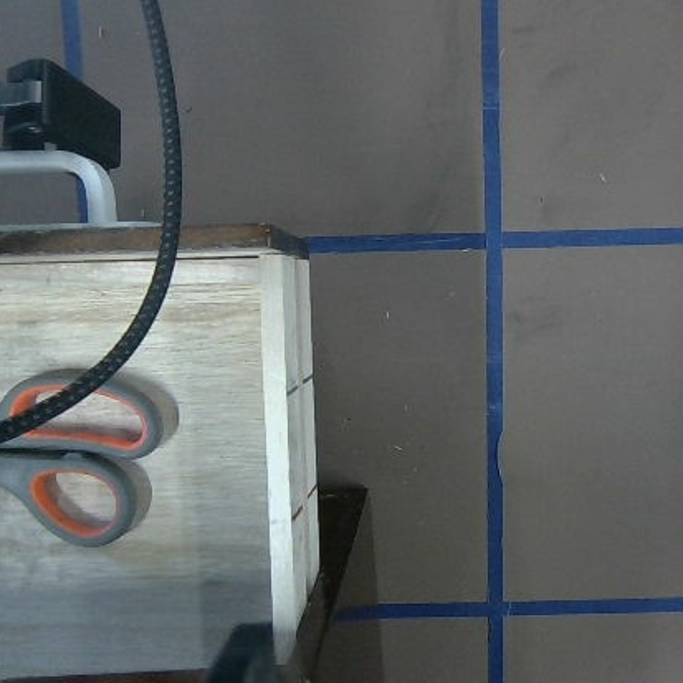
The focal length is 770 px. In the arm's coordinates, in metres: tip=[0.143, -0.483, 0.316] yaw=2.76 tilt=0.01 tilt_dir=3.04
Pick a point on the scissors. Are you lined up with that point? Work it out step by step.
Scissors: pixel (66, 468)
Spot straight below the gripper: (467, 395)
Gap right in the picture ≈ -0.186 m
Gap up in the picture ≈ -0.010 m
Picture right, in the arm's axes = (cos(yaw), sin(yaw)) = (cos(2.76), sin(2.76)) = (-0.928, 0.372)
Picture up, in the arm's axes = (-sin(yaw), cos(yaw)) = (-0.372, -0.928)
Move = gap right × picture right + gap up × picture up = -0.186 × (-0.928, 0.372) + (-0.010) × (-0.372, -0.928) = (0.176, -0.060) m
Goal = tip + move = (0.143, -0.483) + (0.176, -0.060) = (0.319, -0.543) m
Length of the move = √(0.176² + (-0.060)²) = 0.186 m
Lined up (within 0.02 m)? 0.186 ≥ 0.02, so no
